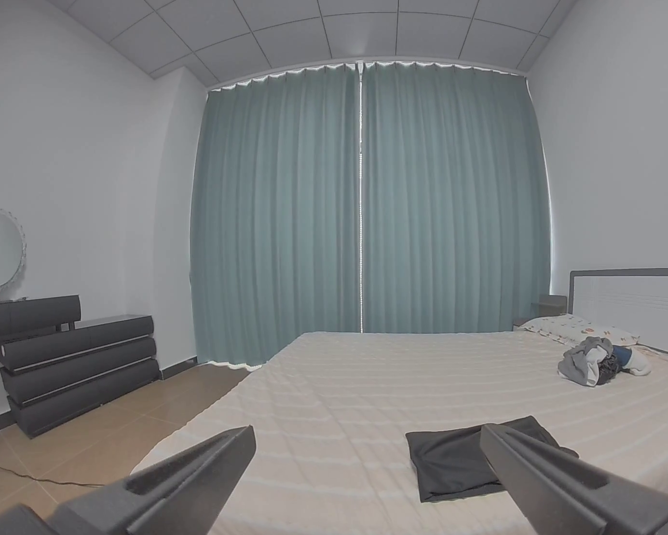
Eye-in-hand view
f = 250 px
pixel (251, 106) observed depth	232.3 centimetres.
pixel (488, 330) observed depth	180.2 centimetres.
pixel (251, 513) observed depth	26.2 centimetres.
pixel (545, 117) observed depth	165.7 centimetres.
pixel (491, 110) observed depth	190.3 centimetres.
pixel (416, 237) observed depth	196.7 centimetres.
